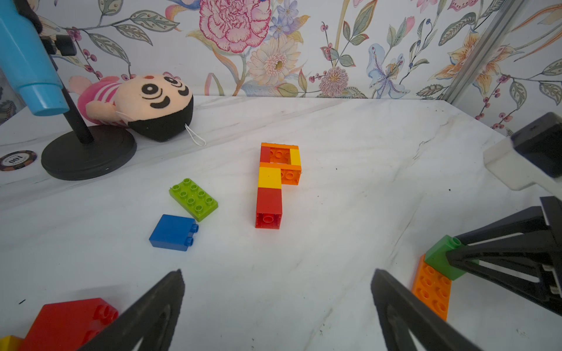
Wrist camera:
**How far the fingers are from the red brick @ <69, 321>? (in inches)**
around 7 inches

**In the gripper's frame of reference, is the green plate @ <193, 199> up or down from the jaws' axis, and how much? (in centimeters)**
6 centimeters down

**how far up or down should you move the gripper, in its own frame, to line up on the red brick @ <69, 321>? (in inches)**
3 inches down

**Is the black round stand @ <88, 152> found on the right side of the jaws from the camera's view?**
no

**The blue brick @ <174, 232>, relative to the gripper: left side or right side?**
left

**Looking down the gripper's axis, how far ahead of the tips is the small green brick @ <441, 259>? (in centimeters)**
around 9 centimeters

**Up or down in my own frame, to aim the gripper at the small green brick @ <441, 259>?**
down

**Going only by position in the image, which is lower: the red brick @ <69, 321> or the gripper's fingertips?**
the red brick @ <69, 321>

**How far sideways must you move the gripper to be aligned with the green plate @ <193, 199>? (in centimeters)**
11 centimeters left

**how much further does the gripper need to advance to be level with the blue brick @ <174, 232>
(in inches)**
around 4 inches

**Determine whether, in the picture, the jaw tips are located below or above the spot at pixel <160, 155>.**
below

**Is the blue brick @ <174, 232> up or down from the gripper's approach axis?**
down

